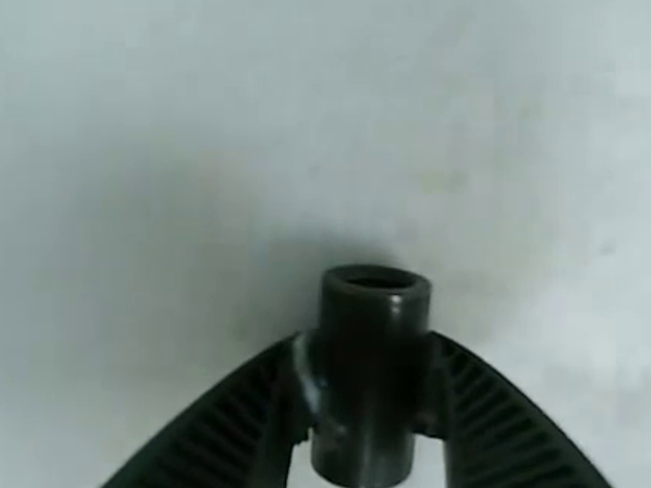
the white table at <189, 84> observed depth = 0.139m
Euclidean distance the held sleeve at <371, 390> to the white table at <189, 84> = 0.069m
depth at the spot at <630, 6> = 0.125m
